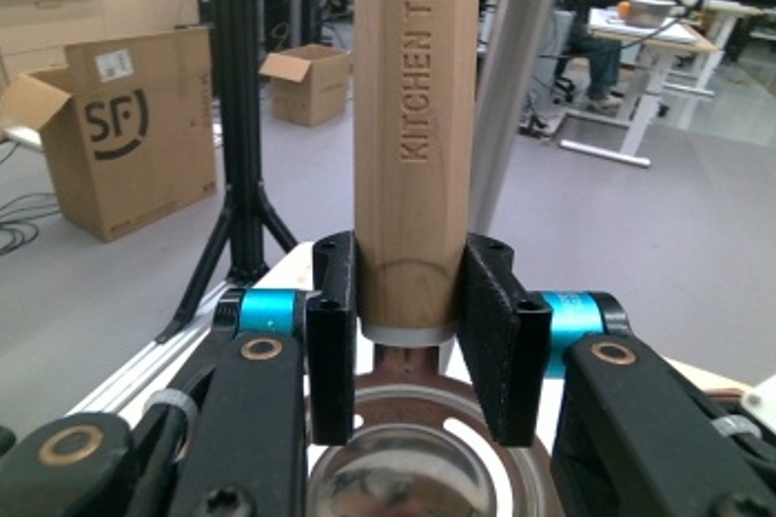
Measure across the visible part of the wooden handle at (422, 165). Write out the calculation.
True size ≈ 2.1 cm
Edges: (355, 165), (468, 165)
Size in pixels = 468 − 355 = 113 px
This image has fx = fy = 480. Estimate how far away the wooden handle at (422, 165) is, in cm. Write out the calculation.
Distance = focal length × true size ÷ size in pixels = 480 × 2.1 ÷ 113 = 8.9 cm
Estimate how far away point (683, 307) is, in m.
1.665
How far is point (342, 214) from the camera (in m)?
2.005
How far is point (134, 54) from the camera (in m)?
1.494
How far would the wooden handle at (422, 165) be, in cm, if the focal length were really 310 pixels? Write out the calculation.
Distance = focal length × true size ÷ size in pixels = 310 × 2.1 ÷ 113 = 5.8 cm
